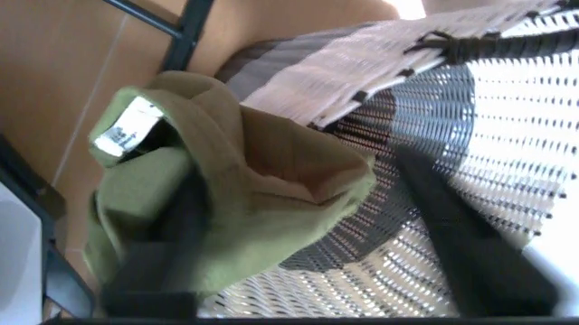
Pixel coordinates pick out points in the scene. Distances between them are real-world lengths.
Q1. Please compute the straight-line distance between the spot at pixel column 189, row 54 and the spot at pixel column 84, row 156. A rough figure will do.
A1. Approx. 9 inches.

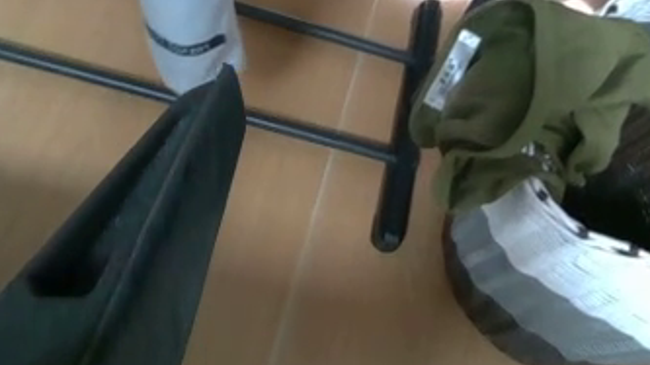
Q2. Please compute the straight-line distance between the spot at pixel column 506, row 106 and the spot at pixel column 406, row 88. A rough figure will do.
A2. Approx. 16 inches.

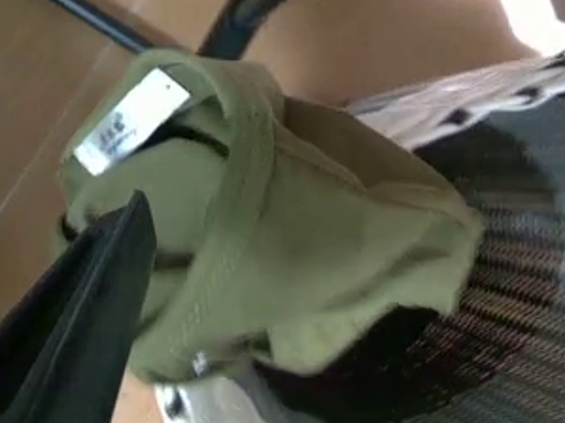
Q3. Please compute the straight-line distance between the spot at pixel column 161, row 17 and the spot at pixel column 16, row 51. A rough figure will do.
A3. Approx. 5 inches.

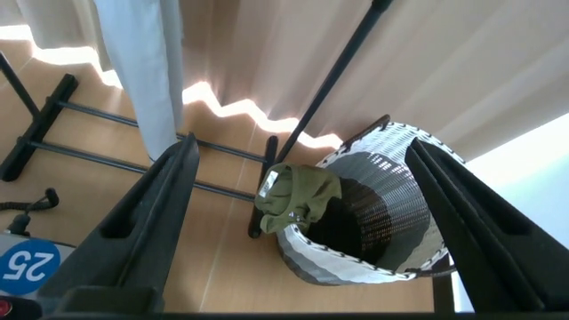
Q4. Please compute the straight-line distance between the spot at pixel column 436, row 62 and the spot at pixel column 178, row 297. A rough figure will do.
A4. Approx. 35 inches.

